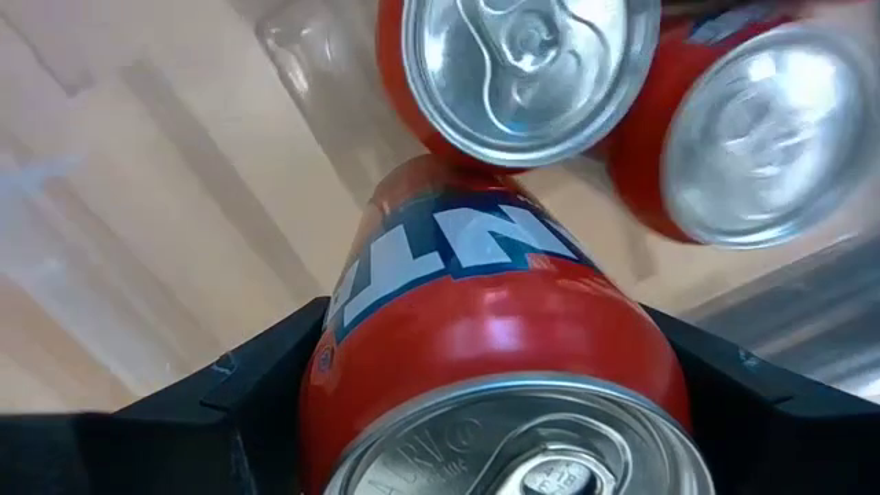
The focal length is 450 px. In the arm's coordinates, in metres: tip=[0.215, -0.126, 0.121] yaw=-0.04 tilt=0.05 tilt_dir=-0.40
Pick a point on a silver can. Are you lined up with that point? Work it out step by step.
Silver can: at (545, 433)
Going straight down, the gripper lands at: (480, 322)
Error right in the image ≈ 0.003 m
Error up in the image ≈ 0.008 m (as if seen from straight overhead; perspective puts the point's pixel below the landing spot)
Image right, in the arm's axes = (cos(yaw), sin(yaw)) = (cos(-0.04), sin(-0.04)) = (0.999, -0.040)
Image up, in the arm's axes = (-sin(yaw), cos(yaw)) = (0.040, 0.999)
Move = error right × image right + error up × image up = 0.003 × (0.999, -0.040) + 0.008 × (0.040, 0.999) = (0.003, 0.008) m
New position = tip + move = (0.215, -0.126) + (0.003, 0.008) = (0.218, -0.118) m
Distance to move = √(0.003² + 0.008²) = 0.009 m
Lined up (within 0.02 m)? 0.009 < 0.02, so yes
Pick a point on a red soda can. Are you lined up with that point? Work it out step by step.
Red soda can: at (492, 382)
Going straight down, the gripper lands at: (480, 322)
Error right in the image ≈ -0.006 m (as if seen from straight overhead; perspective puts the point's pixel right of the landing spot)
Error up in the image ≈ 0.019 m (as if seen from straight overhead; perspective puts the point's pixel below the landing spot)
Image right, in the arm's axes = (cos(yaw), sin(yaw)) = (cos(-0.04), sin(-0.04)) = (0.999, -0.040)
Image up, in the arm's axes = (-sin(yaw), cos(yaw)) = (0.040, 0.999)
Move = error right × image right + error up × image up = -0.006 × (0.999, -0.040) + 0.019 × (0.040, 0.999) = (-0.005, 0.019) m
New position = tip + move = (0.215, -0.126) + (-0.005, 0.019) = (0.210, -0.107) m
Distance to move = √((-0.005)² + 0.019²) = 0.01965 m
Lined up (within 0.02 m)? 0.01965 < 0.02, so yes
